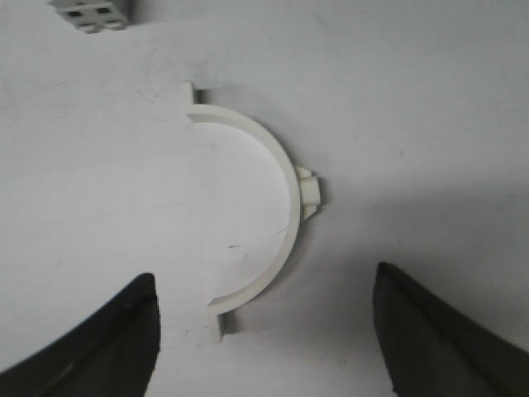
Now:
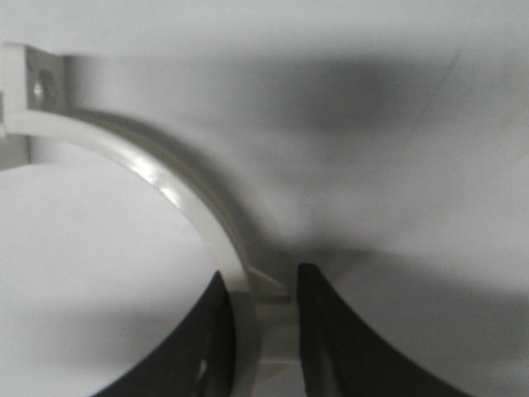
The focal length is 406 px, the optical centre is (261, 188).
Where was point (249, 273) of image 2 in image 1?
on the gripper
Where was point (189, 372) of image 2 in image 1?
on the gripper
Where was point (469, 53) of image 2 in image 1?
out of view
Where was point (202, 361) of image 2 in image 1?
on the gripper
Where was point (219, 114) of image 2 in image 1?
out of view
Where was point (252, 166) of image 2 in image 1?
out of view
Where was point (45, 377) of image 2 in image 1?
out of view
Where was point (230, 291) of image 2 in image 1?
on the gripper
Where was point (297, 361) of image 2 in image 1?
on the gripper
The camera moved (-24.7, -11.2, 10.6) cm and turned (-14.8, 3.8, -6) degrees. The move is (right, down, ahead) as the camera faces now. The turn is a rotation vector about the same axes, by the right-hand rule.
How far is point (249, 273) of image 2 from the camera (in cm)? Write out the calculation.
Same point in image 1: it moves with the camera, so can't triangulate
Estimated depth ~ 10.7 cm
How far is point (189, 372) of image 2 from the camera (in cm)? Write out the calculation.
Same point in image 1: it moves with the camera, so can't triangulate
Estimated depth ~ 6.8 cm
